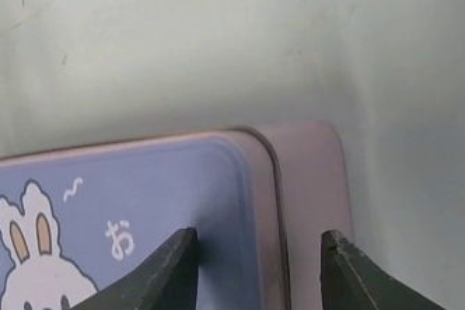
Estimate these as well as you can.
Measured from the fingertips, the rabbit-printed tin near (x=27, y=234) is 0.097 meters away.
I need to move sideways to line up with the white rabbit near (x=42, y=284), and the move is 0.078 meters to the left.
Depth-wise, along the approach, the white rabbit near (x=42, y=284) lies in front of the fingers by 0.013 meters.
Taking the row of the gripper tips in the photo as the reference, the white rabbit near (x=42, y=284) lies below it.
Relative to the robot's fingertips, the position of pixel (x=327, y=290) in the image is lower.
